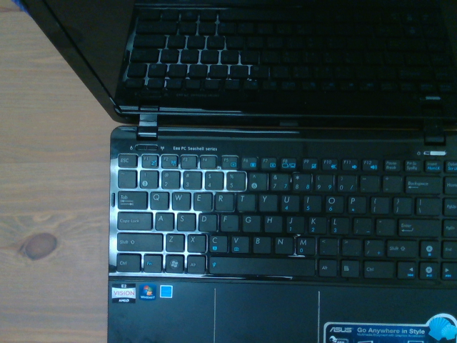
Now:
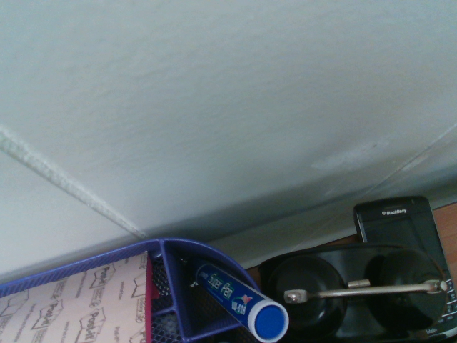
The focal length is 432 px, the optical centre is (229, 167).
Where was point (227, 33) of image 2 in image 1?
out of view
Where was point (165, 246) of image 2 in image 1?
out of view
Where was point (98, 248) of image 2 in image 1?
out of view
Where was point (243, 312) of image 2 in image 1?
out of view
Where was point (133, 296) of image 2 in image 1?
out of view
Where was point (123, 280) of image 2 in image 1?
out of view
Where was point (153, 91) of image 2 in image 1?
out of view
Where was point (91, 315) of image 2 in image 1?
out of view
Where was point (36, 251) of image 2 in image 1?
out of view
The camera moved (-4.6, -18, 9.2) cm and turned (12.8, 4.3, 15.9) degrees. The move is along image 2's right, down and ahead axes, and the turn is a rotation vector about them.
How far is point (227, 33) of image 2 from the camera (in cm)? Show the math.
Same point in image 1: out of view, so can't triangulate
Estimated depth ≈ 9.4 cm
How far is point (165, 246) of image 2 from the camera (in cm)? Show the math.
Same point in image 1: out of view, so can't triangulate
Estimated depth ≈ 24.5 cm
